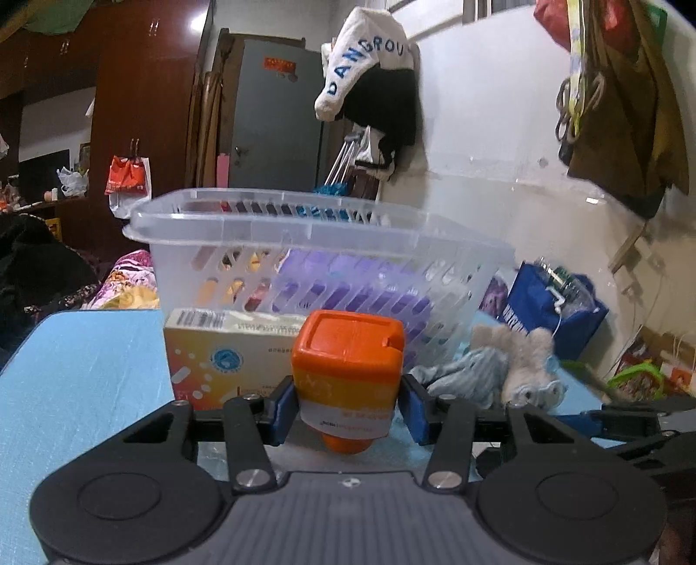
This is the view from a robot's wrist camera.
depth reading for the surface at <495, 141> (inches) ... 33.9
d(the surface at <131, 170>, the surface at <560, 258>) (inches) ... 91.5
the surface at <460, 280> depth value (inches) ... 8.4
